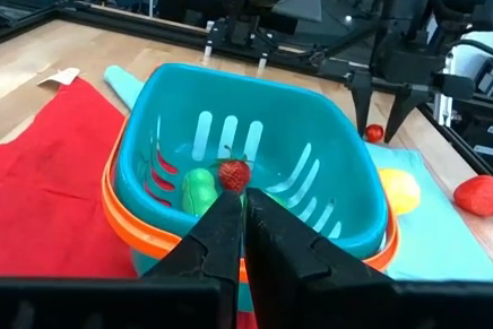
When the strawberry at (483, 196) is dragged toward the photo's centre, which side of it leads, right or left?
left
To move the strawberry at (483, 196) toward the frame edge it is already nearest, should the wrist yaw right or left?
left
The red cloth at (18, 225) would end up on which side, left or right, if the picture were turned through 180°?
right
If the wrist turned the camera away from the red cloth at (18, 225), would it be turning left or right?
right
